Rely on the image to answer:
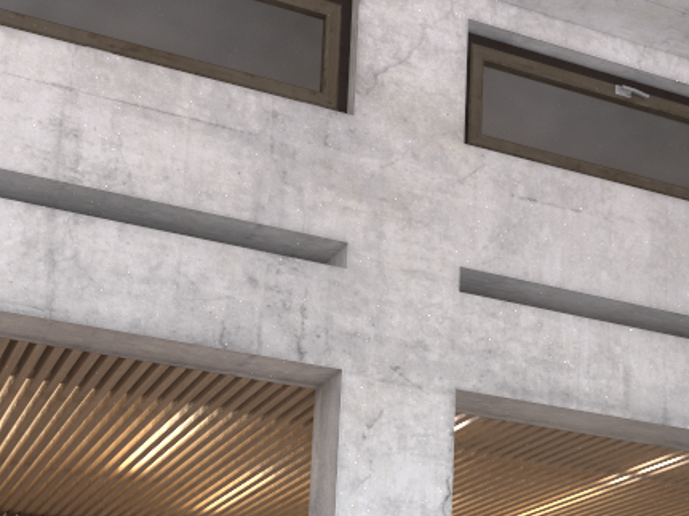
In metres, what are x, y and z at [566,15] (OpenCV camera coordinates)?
(1.05, -1.11, 6.89)

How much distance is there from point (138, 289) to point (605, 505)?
3.61 m

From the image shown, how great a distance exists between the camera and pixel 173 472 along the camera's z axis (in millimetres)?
7961

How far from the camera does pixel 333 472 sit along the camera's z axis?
5.80 metres

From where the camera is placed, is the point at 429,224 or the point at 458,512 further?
the point at 458,512

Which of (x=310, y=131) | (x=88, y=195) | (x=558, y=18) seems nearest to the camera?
(x=88, y=195)

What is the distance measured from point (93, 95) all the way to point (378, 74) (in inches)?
49.7

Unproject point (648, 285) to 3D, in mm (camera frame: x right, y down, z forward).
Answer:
(1424, 117, 6637)

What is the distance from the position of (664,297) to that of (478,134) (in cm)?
115

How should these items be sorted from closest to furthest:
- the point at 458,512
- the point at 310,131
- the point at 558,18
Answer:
the point at 310,131, the point at 558,18, the point at 458,512

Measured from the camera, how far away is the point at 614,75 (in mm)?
7073

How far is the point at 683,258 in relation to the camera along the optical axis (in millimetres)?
6766

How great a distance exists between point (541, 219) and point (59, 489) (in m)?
3.56

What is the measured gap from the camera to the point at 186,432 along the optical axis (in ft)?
23.0

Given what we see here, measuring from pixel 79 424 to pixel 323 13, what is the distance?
2254mm

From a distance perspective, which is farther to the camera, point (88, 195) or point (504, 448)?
point (504, 448)

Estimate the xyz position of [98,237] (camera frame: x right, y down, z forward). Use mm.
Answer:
(-954, -65, 5726)

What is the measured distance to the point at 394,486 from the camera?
582 cm

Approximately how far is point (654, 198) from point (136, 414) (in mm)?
2669

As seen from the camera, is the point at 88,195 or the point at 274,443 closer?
the point at 88,195

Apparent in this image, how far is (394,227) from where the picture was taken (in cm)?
623

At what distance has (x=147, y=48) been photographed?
6.16 meters

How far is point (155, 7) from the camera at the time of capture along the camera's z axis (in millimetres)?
6277
